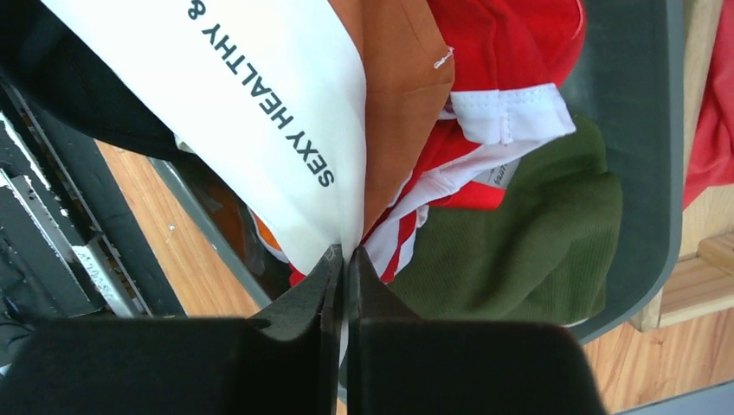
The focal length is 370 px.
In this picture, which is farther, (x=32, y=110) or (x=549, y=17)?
(x=32, y=110)

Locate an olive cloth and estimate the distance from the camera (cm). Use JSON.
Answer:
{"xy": [519, 242], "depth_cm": 22.4}

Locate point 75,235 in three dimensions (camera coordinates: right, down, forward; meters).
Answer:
(-0.188, 0.020, 0.241)

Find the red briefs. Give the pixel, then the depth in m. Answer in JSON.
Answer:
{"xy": [511, 43], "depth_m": 0.127}

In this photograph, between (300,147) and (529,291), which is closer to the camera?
(300,147)

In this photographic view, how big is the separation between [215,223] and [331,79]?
0.331 feet

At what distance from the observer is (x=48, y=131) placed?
0.725 feet

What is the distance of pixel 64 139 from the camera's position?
224 millimetres

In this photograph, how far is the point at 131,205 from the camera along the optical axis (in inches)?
9.39

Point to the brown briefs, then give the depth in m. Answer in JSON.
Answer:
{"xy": [398, 96], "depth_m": 0.136}

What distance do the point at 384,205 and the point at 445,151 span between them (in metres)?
0.044

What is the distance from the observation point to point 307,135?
135 mm

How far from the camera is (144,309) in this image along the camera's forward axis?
0.283 metres

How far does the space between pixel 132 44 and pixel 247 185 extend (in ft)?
0.202

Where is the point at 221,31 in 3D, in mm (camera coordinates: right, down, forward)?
(-48, -59, 125)

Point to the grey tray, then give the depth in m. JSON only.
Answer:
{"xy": [640, 104], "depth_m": 0.220}

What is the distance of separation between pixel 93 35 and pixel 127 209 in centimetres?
15.1

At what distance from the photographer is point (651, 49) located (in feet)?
0.658

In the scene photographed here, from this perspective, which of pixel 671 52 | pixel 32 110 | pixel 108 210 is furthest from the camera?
pixel 108 210

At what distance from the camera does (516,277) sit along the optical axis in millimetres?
222

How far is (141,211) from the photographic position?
9.51 inches
